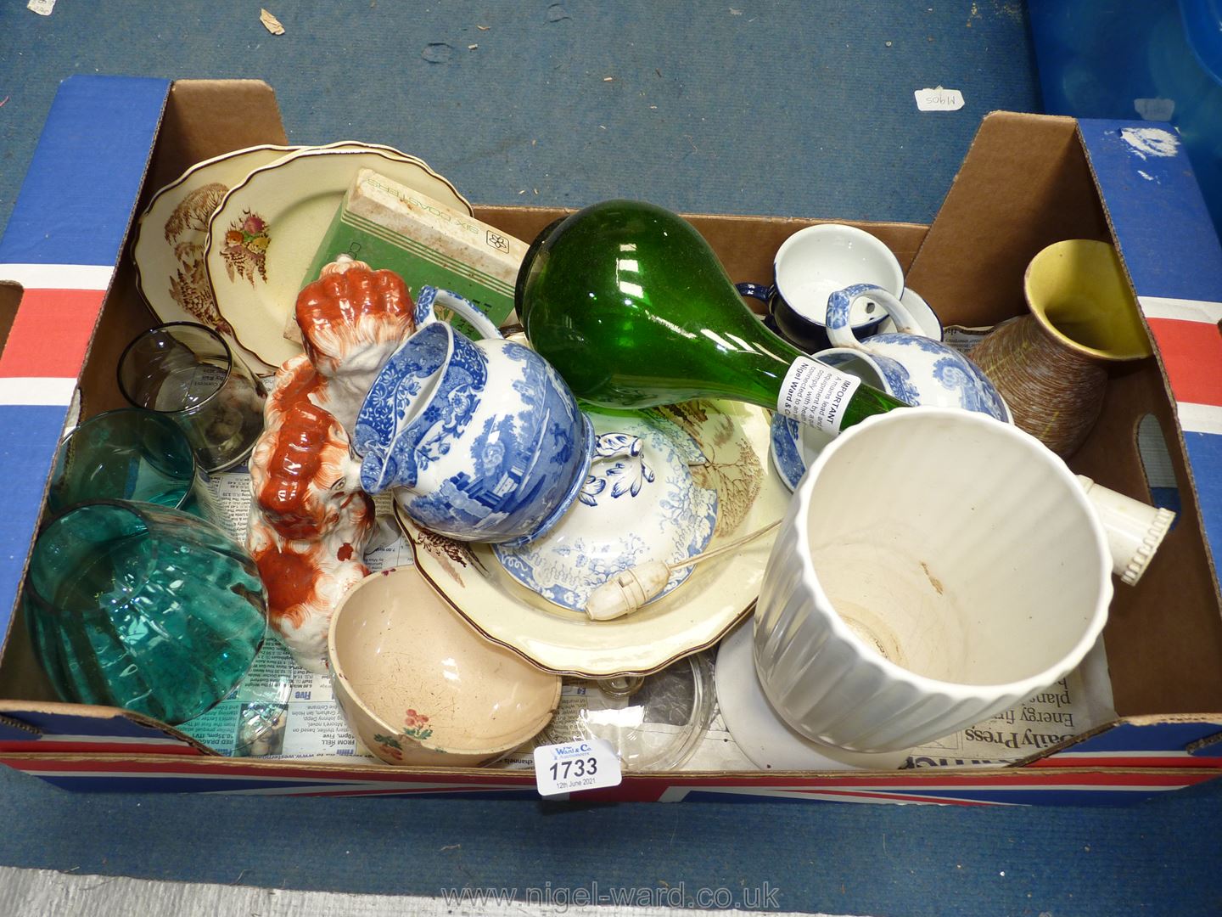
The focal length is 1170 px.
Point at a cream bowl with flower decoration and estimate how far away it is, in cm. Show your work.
Pixel: (430, 678)
Edge pixels: (333, 617), (530, 738)
Apparent size = √((530 − 333)² + (738 − 617)²) = 231 px
Real size ≈ 12.0 cm
Distance from the camera = focal length × real size / apparent size = 1170 × 12.0 / 231 = 60.8 cm
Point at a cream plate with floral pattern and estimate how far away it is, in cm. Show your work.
Pixel: (658, 617)
Edge pixels: (486, 636), (787, 493)
Apparent size = √((787 − 486)² + (636 − 493)²) = 333 px
Real size ≈ 16.1 cm
Distance from the camera = focal length × real size / apparent size = 1170 × 16.1 / 333 = 56.6 cm
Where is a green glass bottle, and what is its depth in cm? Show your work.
Pixel: (666, 322)
Edge pixels: (527, 255), (905, 406)
Apparent size = √((905 − 527)² + (406 − 255)²) = 407 px
Real size ≈ 18.9 cm
Distance from the camera = focal length × real size / apparent size = 1170 × 18.9 / 407 = 54.3 cm
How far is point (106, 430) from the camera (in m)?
0.635
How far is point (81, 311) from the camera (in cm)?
54.9
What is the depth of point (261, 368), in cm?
68.8
